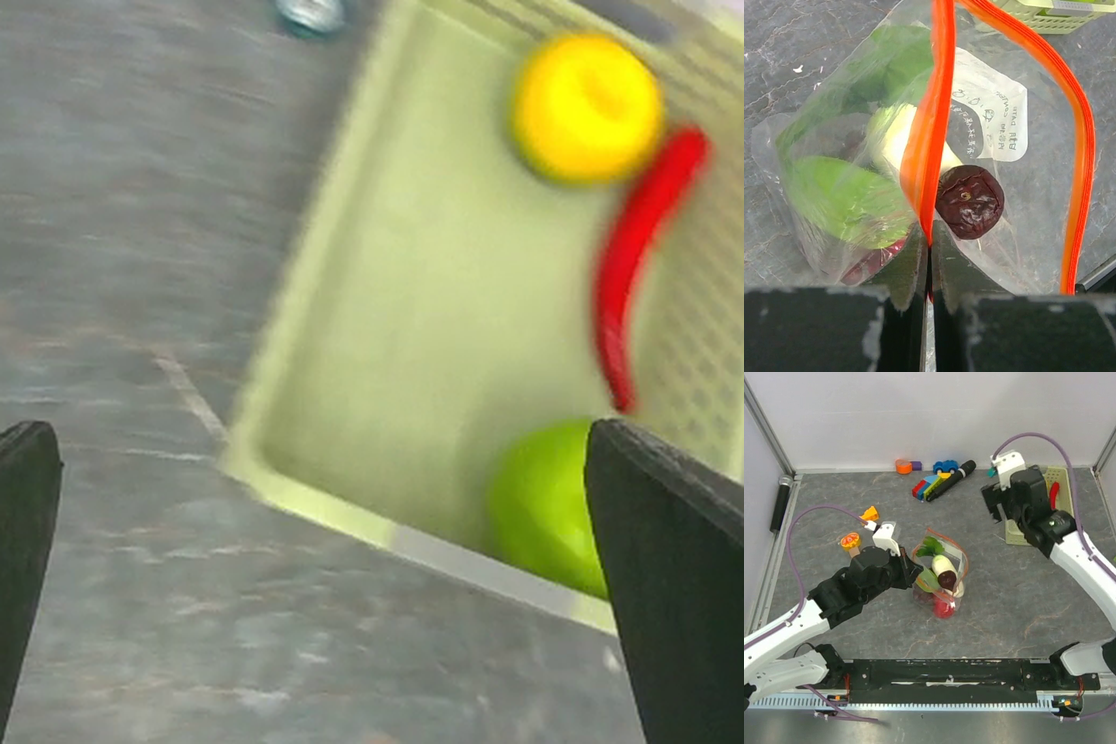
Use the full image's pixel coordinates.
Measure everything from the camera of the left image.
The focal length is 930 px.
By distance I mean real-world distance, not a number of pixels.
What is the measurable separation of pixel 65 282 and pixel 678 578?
333mm

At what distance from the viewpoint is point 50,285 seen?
391 millimetres

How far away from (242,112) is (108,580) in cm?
22.2

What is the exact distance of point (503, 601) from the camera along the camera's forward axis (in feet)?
1.454

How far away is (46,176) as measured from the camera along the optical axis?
39.7cm

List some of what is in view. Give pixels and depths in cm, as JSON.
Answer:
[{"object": "pale green basket", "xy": [435, 308], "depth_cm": 45.3}, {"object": "yellow fruit", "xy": [586, 110], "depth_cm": 44.2}, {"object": "green fruit", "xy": [546, 505], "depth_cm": 38.6}, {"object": "red chili", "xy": [637, 255], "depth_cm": 47.5}]

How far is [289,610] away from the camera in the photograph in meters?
0.406

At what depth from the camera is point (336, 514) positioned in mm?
333

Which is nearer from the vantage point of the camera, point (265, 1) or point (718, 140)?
point (265, 1)

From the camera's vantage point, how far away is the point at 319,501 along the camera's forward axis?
1.088ft

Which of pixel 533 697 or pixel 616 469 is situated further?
pixel 533 697

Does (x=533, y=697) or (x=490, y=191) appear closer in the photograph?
(x=533, y=697)

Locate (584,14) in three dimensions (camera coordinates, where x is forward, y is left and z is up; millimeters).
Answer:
(453, -105, 177)

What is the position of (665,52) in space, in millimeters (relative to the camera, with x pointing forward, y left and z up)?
(463, -147, 161)

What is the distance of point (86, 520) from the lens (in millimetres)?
381

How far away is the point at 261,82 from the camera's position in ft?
1.449

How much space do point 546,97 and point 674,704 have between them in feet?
1.222

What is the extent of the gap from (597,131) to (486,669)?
25.9cm
